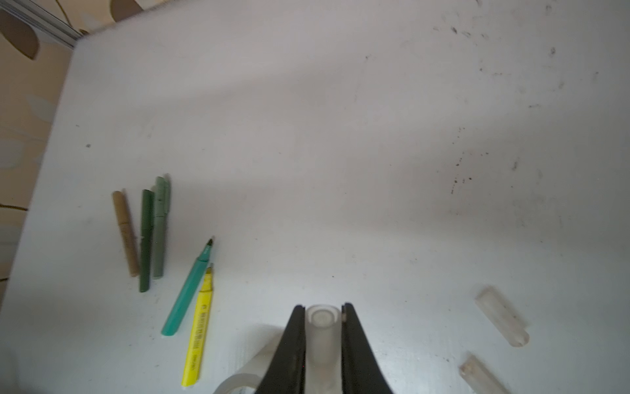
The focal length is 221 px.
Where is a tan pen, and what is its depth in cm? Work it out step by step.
Position in the image: (126, 231)
Endpoints: (117, 191), (136, 276)
Apparent size = sqrt((136 - 117)^2 + (276 - 191)^2) = 87 px
Physical size ≈ 13.7 cm
Depth = focal length * physical size / apparent size = 221 * 13.7 / 87 = 34.8 cm
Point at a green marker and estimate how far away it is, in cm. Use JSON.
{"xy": [187, 290], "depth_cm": 27.1}
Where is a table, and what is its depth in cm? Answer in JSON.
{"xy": [340, 136], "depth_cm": 26.2}
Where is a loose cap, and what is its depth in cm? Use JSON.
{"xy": [502, 316], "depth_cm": 18.2}
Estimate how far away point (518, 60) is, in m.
0.22
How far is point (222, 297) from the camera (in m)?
0.27
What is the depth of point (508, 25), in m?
0.23
